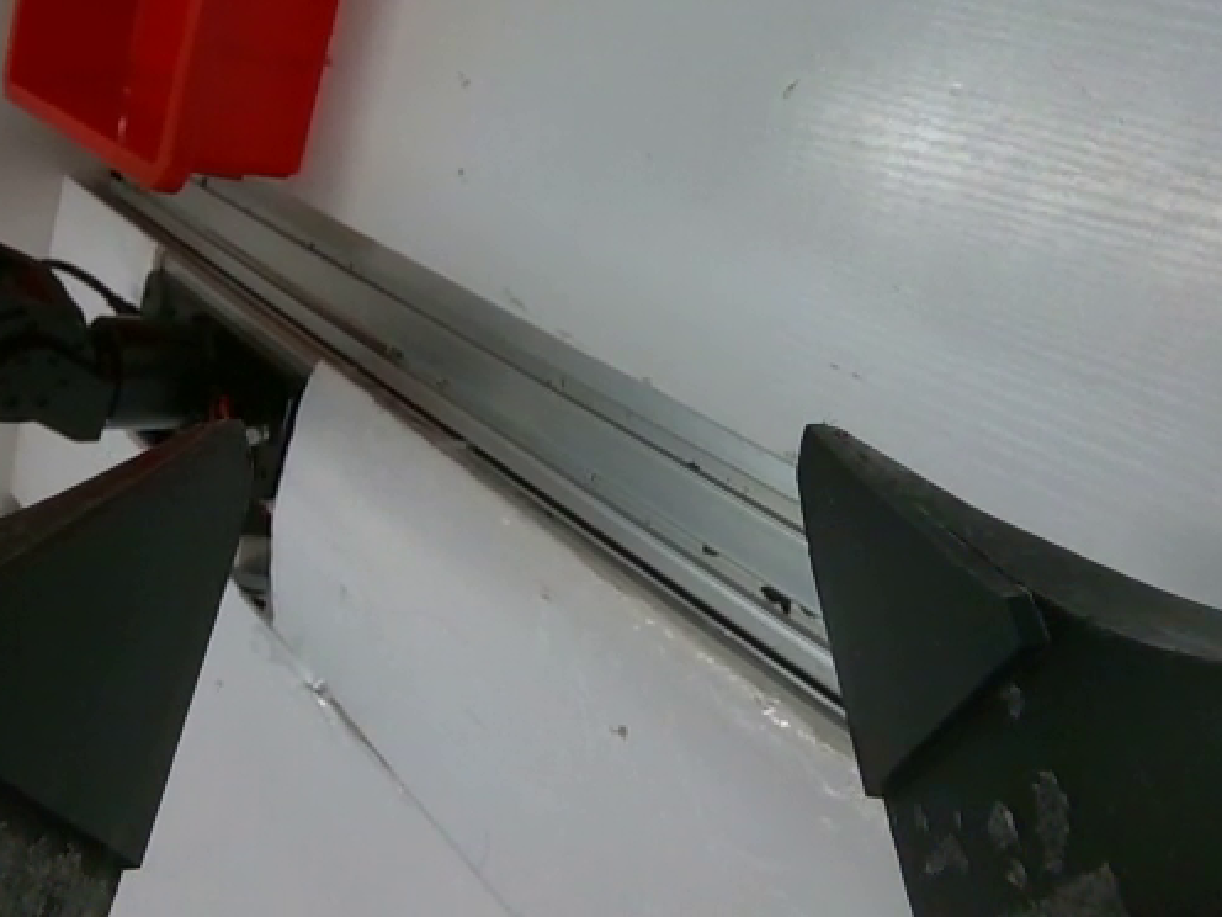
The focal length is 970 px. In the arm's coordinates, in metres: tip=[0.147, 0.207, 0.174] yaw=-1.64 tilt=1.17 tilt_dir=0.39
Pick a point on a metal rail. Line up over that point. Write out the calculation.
Metal rail: at (560, 432)
Going straight down, the gripper lands at: (965, 437)
Offset right in the picture ≈ -0.160 m
Offset up in the picture ≈ 0.000 m
Picture right, in the arm's axes = (cos(yaw), sin(yaw)) = (cos(-1.64), sin(-1.64)) = (-0.069, -0.998)
Picture up, in the arm's axes = (-sin(yaw), cos(yaw)) = (0.998, -0.069)
Move = offset right · picture right + offset up · picture up = -0.160 · (-0.069, -0.998) + 0.000 · (0.998, -0.069) = (0.011, 0.160) m
Target = tip + move = (0.147, 0.207) + (0.011, 0.160) = (0.158, 0.367) m
Length of the move = √(0.011² + 0.160²) = 0.160 m
Lined up already (within 0.02 m)? 0.160 ≥ 0.02, so no
